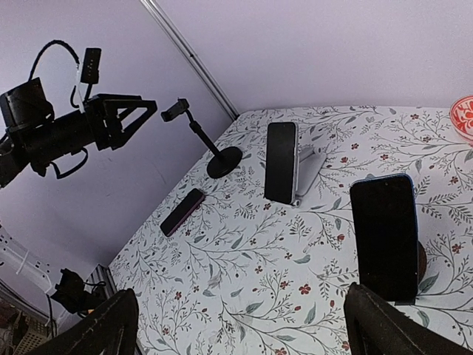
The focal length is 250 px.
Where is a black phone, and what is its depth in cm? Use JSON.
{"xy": [283, 133], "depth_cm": 43.7}
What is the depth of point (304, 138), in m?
0.575
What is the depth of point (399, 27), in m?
0.341
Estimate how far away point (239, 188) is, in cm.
58.7
